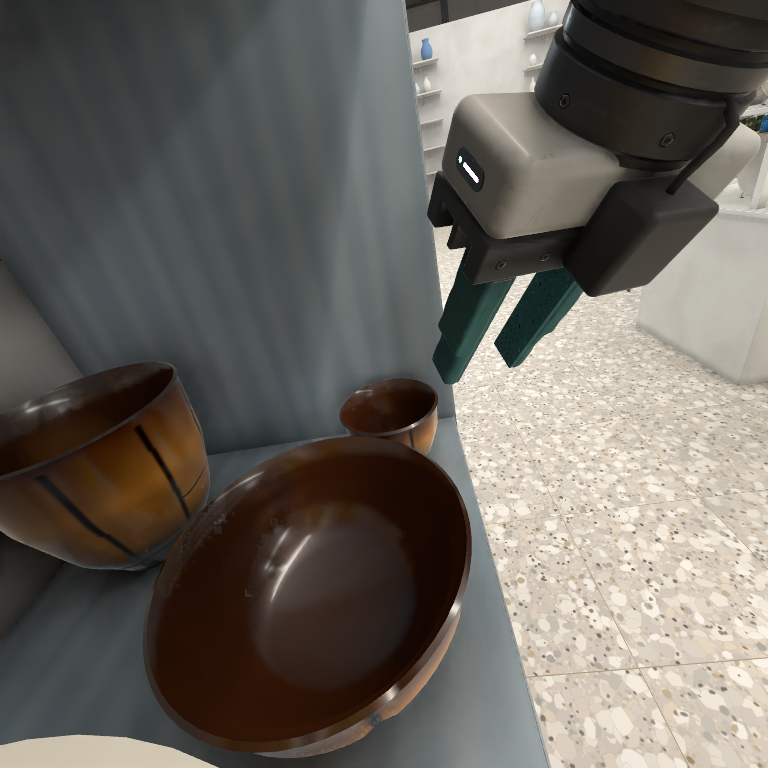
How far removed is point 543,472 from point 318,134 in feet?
4.44

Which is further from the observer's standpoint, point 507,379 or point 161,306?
point 507,379

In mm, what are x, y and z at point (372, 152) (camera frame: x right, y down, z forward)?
(-8, -165, 259)

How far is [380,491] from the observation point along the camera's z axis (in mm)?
260

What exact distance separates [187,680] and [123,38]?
36.3 centimetres

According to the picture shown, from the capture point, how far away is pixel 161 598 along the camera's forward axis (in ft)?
0.60

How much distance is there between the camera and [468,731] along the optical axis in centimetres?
16.8

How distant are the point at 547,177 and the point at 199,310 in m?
0.30

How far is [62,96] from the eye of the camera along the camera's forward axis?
244 mm

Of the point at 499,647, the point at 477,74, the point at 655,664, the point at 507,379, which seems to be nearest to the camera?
the point at 499,647

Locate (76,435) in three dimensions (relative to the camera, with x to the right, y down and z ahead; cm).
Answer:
(-25.8, 4.3, 30.4)

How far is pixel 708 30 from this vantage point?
0.09 m

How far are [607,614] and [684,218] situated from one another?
1.12 meters

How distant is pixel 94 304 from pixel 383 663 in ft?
1.17

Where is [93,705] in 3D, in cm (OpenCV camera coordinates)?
(-16.7, 18.5, 20.9)

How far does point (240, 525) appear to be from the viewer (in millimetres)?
242

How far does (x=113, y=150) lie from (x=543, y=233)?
0.30m

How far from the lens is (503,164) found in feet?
0.36

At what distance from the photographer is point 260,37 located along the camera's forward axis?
0.751 ft

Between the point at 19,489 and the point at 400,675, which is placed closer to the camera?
the point at 400,675

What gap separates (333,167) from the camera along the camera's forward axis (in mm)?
264

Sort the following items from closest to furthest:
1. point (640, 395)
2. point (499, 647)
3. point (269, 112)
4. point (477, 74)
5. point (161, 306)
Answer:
point (499, 647), point (269, 112), point (161, 306), point (640, 395), point (477, 74)
